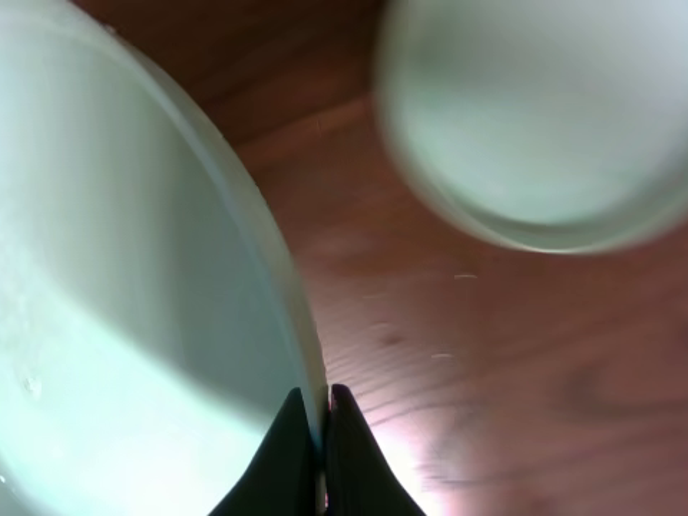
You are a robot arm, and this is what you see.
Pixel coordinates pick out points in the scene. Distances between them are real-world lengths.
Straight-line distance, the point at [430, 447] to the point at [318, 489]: 243 millimeters.
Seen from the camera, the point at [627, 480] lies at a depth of 290 millimeters.
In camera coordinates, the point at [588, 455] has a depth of 288 millimeters.
